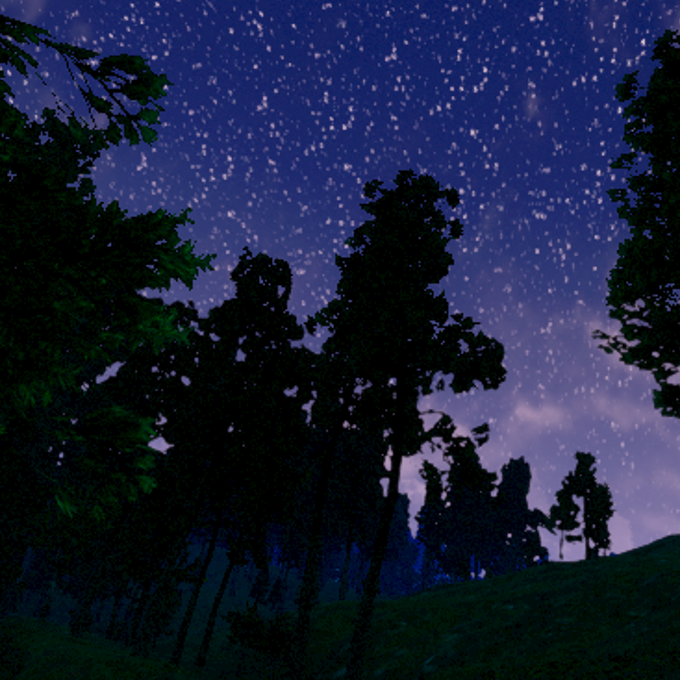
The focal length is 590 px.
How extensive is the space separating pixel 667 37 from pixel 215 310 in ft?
113

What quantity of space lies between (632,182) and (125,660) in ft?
119

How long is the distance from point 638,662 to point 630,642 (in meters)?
3.46

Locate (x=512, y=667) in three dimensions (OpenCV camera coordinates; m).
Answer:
(9.34, 17.93, 34.23)

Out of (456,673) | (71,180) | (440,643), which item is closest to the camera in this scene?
(456,673)

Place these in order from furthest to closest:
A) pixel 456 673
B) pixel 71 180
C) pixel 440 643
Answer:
pixel 71 180 > pixel 440 643 > pixel 456 673

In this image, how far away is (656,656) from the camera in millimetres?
31970

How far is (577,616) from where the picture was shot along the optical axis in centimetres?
4188

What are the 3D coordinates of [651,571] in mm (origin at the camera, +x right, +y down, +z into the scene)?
(23728, 17626, 47890)

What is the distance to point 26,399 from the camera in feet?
8.28

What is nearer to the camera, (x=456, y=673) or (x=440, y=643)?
(x=456, y=673)

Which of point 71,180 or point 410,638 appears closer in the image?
point 410,638

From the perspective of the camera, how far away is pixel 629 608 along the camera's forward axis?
136 ft

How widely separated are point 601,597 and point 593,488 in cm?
2589

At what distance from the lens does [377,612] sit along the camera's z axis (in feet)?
192

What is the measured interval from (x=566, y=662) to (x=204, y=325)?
31848 mm

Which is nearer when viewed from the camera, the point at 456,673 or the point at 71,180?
the point at 456,673

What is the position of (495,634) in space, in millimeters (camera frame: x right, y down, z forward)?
(10251, 19582, 41454)

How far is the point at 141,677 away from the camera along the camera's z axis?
109 feet

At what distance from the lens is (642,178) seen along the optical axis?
826 inches

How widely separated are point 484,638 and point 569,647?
5736 mm

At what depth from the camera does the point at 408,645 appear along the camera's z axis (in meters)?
43.7

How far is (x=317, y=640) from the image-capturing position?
52.7 metres
